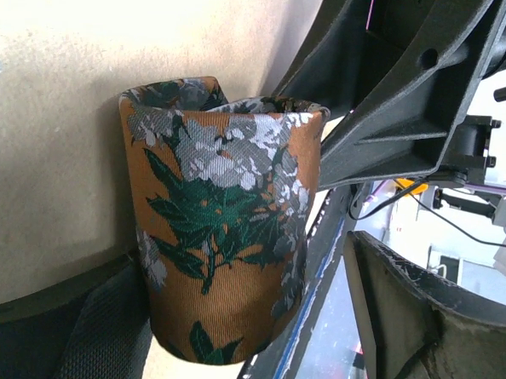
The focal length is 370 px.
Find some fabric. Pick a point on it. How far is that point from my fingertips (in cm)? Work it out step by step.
Where the fingertips would meet: at (263, 240), depth ~ 14.8 cm
Fabric: at (222, 157), depth ~ 8.8 cm
Ahead = object depth - fingertip depth = 8.8 - 14.8 = -6.0 cm
Right of the fingertips ~ -0.6 cm
Down from the fingertips ~ -3.0 cm
Distance = sqrt(ahead**2 + right**2 + down**2) = sqrt((-6.0)**2 + (-0.6)**2 + (-3.0)**2) = 6.7 cm
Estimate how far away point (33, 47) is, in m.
0.090
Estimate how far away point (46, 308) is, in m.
0.076
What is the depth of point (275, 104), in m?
0.157
